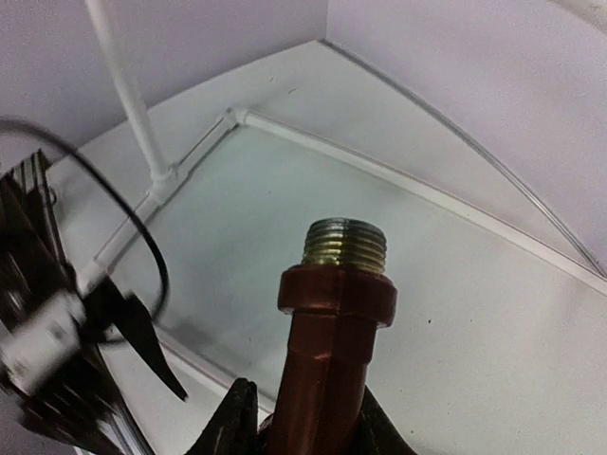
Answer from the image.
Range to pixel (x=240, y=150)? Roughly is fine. 21 in
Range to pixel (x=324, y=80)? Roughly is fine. 26 in
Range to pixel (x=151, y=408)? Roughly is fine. 13 in
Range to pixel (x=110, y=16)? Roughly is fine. 9 in
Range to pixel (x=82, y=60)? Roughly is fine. 18 in
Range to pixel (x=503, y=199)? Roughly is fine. 20 in
